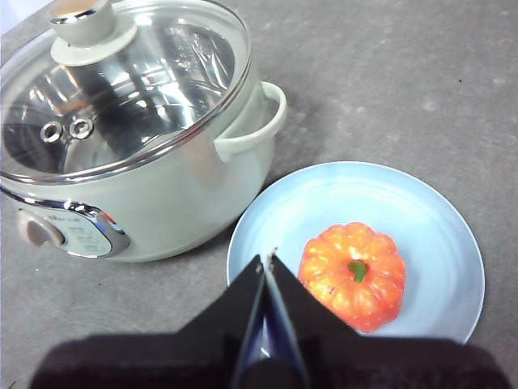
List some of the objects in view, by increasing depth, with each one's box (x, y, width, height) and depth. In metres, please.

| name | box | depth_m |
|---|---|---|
| orange pumpkin | [298, 222, 107, 110] | 0.252 |
| light blue plate | [227, 162, 257, 181] | 0.286 |
| white electric cooking pot | [2, 0, 285, 262] | 0.425 |

